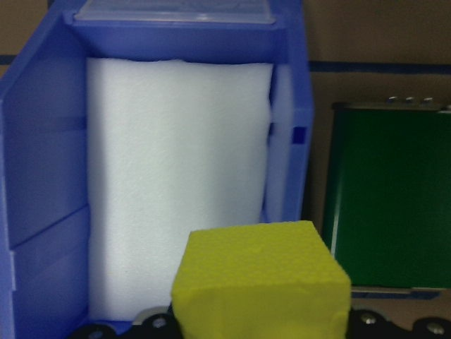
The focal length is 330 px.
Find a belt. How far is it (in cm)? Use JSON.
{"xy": [387, 198], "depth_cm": 27.3}
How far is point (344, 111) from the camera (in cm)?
26.9
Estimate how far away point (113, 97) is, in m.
0.30
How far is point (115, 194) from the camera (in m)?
0.32
